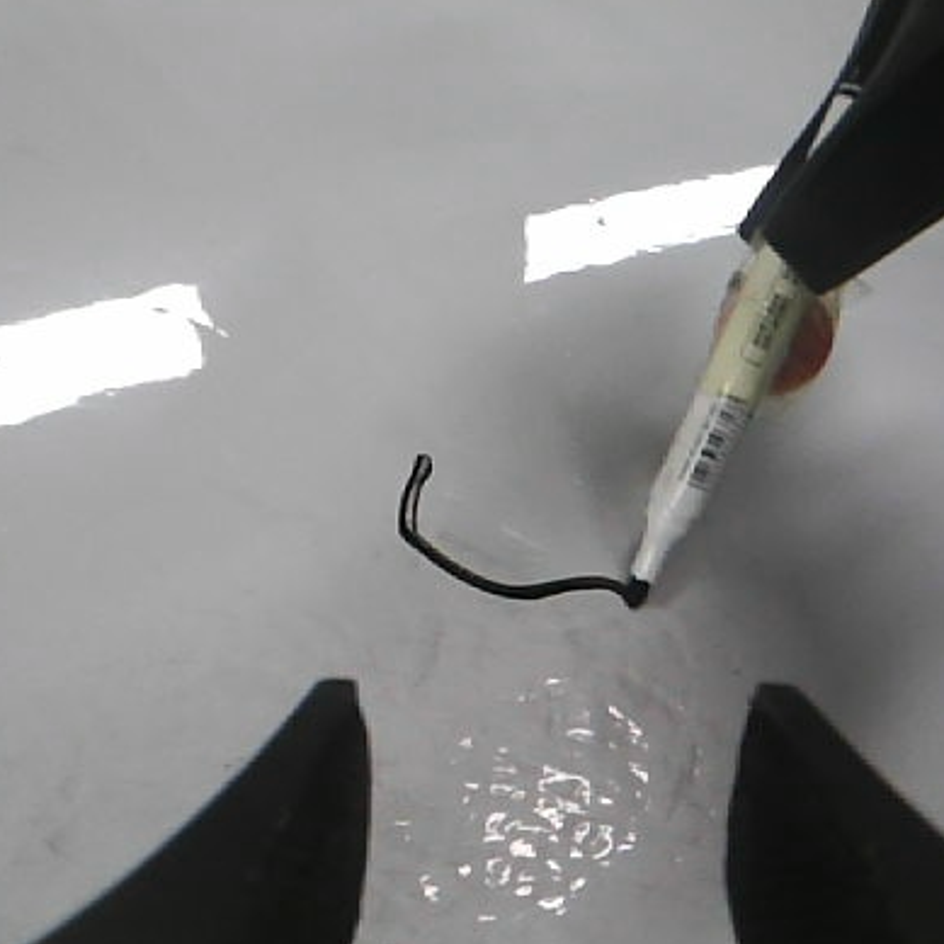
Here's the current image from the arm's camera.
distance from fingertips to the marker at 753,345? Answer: Approximately 17.7 centimetres.
